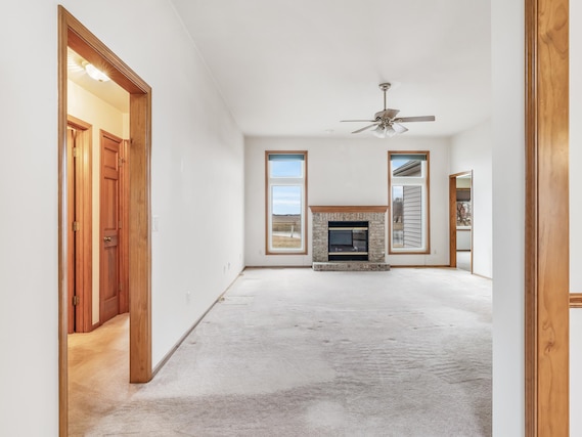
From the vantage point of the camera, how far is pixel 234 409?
1.95 meters

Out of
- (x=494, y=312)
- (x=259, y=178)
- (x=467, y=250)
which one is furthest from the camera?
(x=467, y=250)

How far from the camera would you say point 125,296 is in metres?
4.03

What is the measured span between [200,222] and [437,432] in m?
2.74

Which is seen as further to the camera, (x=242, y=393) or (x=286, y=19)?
(x=286, y=19)

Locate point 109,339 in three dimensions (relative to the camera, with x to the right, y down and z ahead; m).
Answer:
(-1.69, 1.12, 3.15)

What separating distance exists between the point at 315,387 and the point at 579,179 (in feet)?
5.96

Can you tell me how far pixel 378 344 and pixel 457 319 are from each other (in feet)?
4.15

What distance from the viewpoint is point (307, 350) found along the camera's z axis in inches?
110

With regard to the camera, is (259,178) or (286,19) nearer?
(286,19)

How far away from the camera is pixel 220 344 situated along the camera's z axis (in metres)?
2.97

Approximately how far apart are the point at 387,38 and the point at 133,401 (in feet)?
12.0

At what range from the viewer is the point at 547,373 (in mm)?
1292

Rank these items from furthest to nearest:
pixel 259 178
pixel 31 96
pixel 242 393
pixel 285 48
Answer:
pixel 259 178, pixel 285 48, pixel 242 393, pixel 31 96

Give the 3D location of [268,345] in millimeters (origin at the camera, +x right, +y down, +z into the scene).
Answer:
(-196, 1106, 2938)

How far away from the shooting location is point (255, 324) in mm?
3518

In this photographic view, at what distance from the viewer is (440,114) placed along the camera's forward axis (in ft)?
19.0

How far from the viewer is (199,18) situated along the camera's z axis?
295cm

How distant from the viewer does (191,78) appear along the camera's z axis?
3.34m

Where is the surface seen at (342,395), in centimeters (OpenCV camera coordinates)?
(32, 110, 209)

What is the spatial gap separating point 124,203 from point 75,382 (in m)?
2.23

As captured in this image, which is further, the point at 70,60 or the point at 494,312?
the point at 70,60

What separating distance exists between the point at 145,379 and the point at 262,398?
2.69 feet
